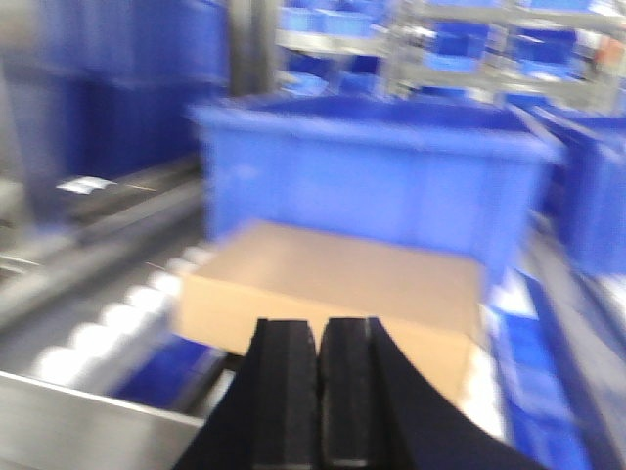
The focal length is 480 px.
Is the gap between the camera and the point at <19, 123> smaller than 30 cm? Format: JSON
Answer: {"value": false}
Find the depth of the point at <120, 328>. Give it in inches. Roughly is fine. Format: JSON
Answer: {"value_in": 16}
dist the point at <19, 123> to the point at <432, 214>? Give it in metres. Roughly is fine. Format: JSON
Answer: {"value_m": 0.37}
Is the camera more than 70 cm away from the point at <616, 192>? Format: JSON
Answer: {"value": false}
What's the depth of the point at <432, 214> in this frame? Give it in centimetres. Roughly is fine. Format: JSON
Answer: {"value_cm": 46}
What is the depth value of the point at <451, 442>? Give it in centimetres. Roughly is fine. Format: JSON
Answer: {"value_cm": 7}
